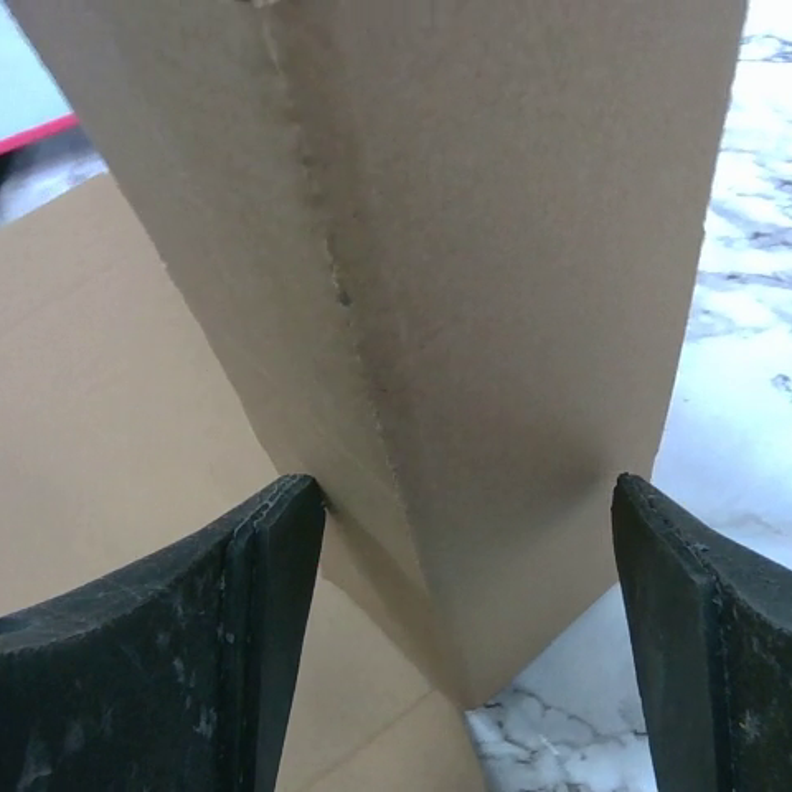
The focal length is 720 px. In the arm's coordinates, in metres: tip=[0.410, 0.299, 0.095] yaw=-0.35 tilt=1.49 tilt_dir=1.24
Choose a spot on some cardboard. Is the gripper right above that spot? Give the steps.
Cardboard: at (414, 169)
Going straight down, the gripper lands at: (464, 491)
Error right in the picture: about 0.017 m, after correcting for the viewing angle (in raw pixels, the point is left of the landing spot)
Error up in the picture: about -0.013 m, after correcting for the viewing angle (in raw pixels, the point is above the landing spot)
Picture right, in the arm's axes = (cos(yaw), sin(yaw)) = (cos(-0.35), sin(-0.35)) = (0.939, -0.343)
Picture up, in the arm's axes = (-sin(yaw), cos(yaw)) = (0.343, 0.939)
Move = error right * picture right + error up * picture up = 0.017 * (0.939, -0.343) + (-0.013) * (0.343, 0.939) = (0.012, -0.018) m
Target = tip + move = (0.410, 0.299) + (0.012, -0.018) = (0.422, 0.281) m
Length of the move = sqrt(0.012^2 + (-0.018)^2) = 0.022 m
Lined up (within 0.02 m)? 0.022 >= 0.02, so no
